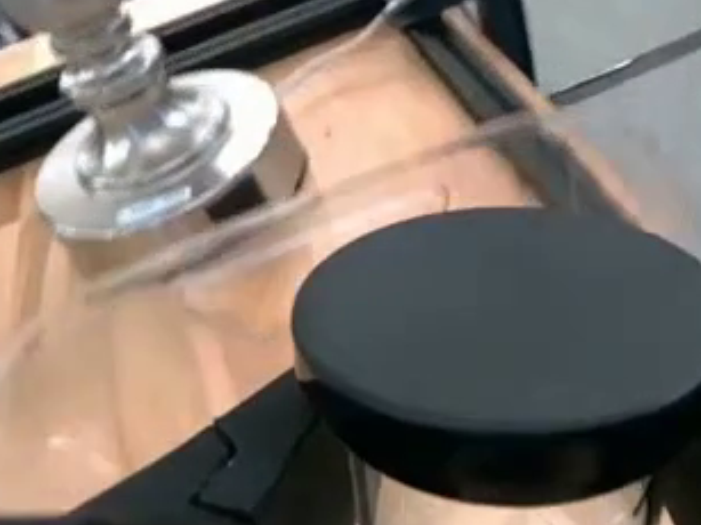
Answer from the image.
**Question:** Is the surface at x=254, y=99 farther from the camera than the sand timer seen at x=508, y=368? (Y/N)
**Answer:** Y

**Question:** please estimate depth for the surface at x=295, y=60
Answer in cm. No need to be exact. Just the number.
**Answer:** 46

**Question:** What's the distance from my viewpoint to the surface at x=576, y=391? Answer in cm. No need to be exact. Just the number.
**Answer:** 7

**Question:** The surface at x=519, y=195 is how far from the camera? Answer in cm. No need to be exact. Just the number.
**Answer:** 32

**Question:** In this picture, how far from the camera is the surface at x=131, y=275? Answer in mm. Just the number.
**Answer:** 352

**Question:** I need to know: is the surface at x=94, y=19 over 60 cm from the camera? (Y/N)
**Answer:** N

